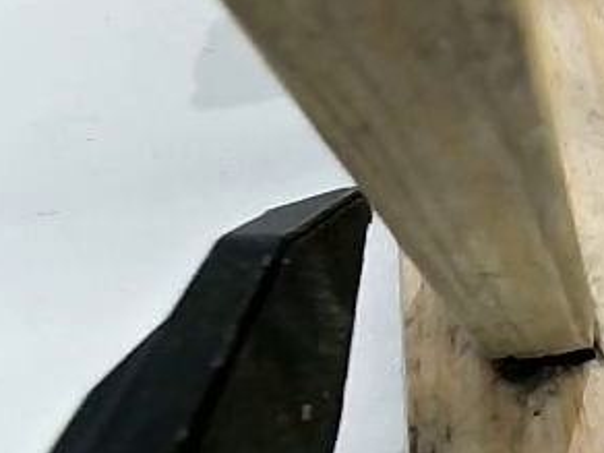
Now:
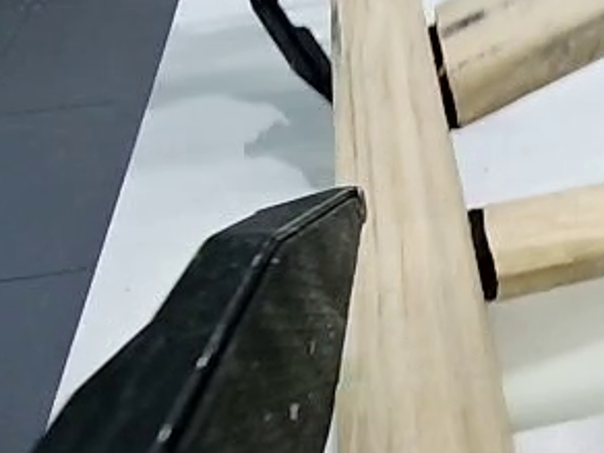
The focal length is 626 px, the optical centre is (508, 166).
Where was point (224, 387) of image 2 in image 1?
on the gripper
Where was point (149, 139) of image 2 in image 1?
out of view
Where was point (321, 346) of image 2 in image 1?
on the gripper
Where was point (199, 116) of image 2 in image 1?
out of view
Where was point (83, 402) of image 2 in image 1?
on the gripper
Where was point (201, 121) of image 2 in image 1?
out of view
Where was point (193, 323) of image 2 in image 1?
on the gripper
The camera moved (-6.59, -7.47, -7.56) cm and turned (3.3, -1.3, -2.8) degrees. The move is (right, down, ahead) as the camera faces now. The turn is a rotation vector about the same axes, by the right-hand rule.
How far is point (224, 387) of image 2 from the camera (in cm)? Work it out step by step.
Match in image 1: it moves with the camera, so can't triangulate
Depth by eye ≈ 5.8 cm
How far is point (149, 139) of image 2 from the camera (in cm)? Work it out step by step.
Match in image 1: out of view, so can't triangulate
Depth by eye ≈ 34.2 cm
